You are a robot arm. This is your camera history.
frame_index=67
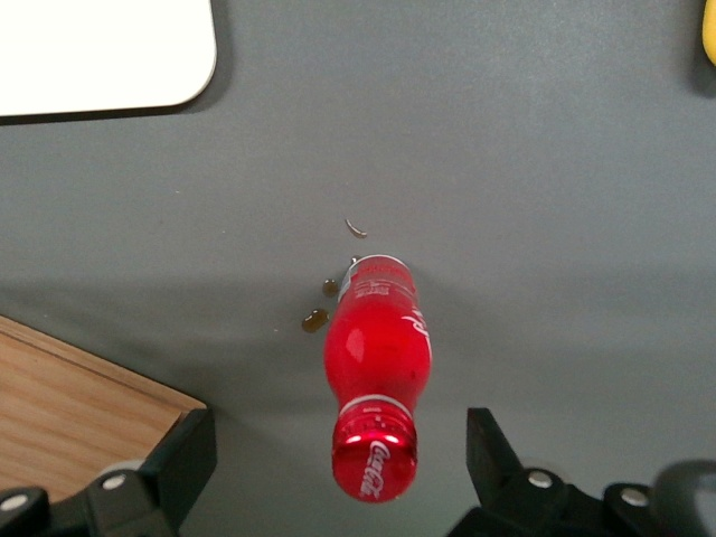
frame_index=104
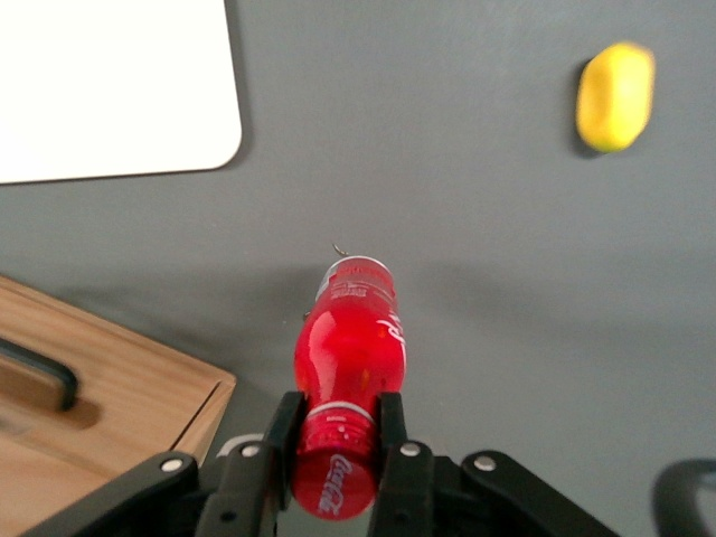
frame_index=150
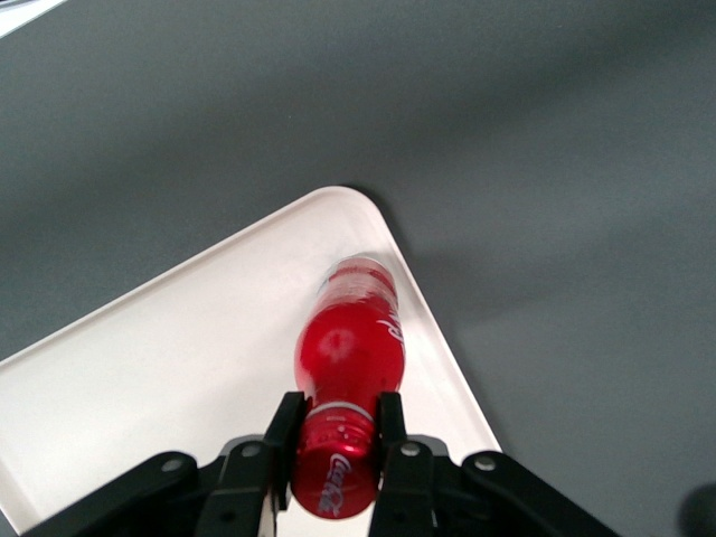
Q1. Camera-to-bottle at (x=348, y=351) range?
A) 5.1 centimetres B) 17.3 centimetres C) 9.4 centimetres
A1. B

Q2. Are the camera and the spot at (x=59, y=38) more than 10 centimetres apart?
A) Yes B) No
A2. A

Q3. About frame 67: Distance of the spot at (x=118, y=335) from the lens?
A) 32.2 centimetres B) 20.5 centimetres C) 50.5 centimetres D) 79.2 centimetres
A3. A

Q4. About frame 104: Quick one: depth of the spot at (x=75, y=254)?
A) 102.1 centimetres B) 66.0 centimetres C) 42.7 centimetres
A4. C

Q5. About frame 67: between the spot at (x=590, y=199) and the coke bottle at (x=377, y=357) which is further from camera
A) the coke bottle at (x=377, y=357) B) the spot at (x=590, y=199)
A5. B

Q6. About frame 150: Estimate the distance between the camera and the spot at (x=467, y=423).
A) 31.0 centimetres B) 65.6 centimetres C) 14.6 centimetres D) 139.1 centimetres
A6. A

